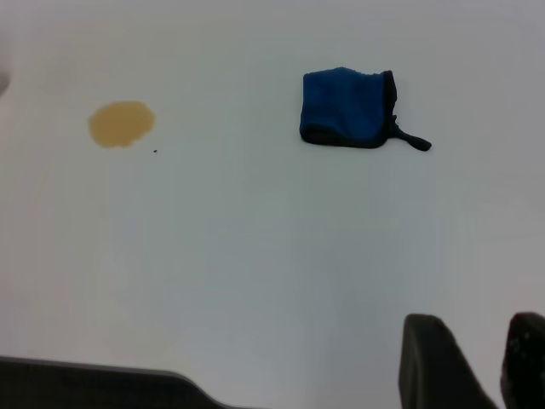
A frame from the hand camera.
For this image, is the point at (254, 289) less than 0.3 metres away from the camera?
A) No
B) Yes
A) No
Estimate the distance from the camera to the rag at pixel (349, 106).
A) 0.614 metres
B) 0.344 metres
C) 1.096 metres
A) 0.614 metres
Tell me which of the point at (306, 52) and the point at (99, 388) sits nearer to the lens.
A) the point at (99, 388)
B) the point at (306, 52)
A) the point at (99, 388)
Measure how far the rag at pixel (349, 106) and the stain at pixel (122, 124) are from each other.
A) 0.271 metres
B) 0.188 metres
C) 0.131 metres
A) 0.271 metres
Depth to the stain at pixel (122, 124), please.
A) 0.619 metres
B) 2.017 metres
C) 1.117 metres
A) 0.619 metres
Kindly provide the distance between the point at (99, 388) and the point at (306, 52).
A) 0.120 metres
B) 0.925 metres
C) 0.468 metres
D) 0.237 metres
C) 0.468 metres
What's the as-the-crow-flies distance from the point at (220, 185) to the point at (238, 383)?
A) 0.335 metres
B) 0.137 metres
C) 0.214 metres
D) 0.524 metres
C) 0.214 metres
